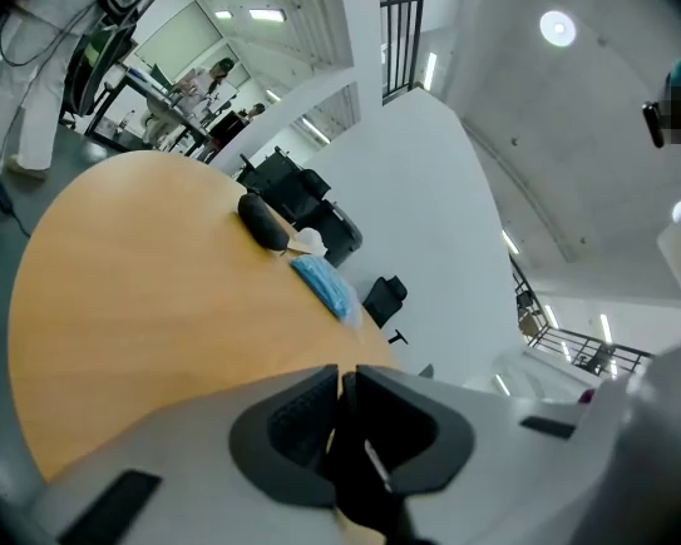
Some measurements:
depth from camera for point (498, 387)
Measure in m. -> It's 4.30m away.
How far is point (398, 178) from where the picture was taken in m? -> The camera is 2.29m from point (398, 178).
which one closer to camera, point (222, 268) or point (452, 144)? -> Point (222, 268) is nearer the lens.
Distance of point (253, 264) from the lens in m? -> It's about 0.30m away.
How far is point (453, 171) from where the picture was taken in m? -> About 2.14m.
